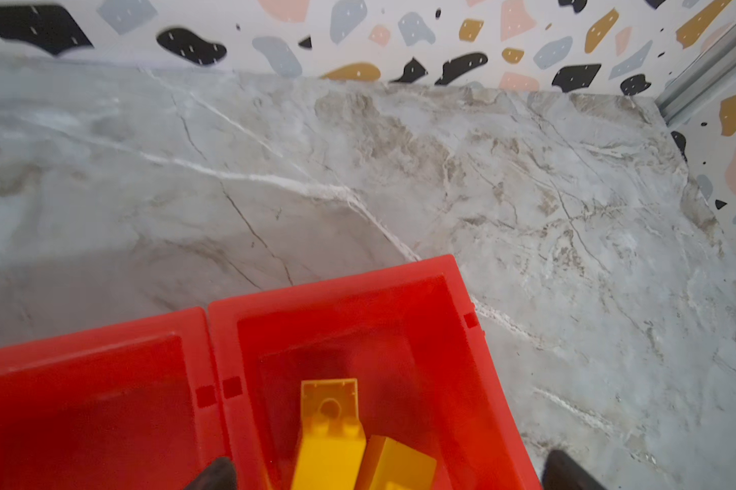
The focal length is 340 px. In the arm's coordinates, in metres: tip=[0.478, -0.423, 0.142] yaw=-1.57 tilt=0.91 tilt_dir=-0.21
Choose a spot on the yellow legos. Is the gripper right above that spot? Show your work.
Yellow legos: at (328, 452)
Going straight down, the gripper lands at: (340, 465)
Error right in the picture ≈ -0.006 m
Error up in the picture ≈ 0.006 m
Picture right, in the arm's axes = (cos(yaw), sin(yaw)) = (cos(-1.57), sin(-1.57)) = (0.001, -1.000)
Picture up, in the arm's axes = (-sin(yaw), cos(yaw)) = (1.000, 0.001)
Move = error right * picture right + error up * picture up = -0.006 * (0.001, -1.000) + 0.006 * (1.000, 0.001) = (0.006, 0.006) m
New position = tip + move = (0.478, -0.423) + (0.006, 0.006) = (0.484, -0.417) m
Length of the move = sqrt(0.006^2 + 0.006^2) = 0.008 m
Lined up (within 0.02 m)? 0.008 < 0.02, so yes
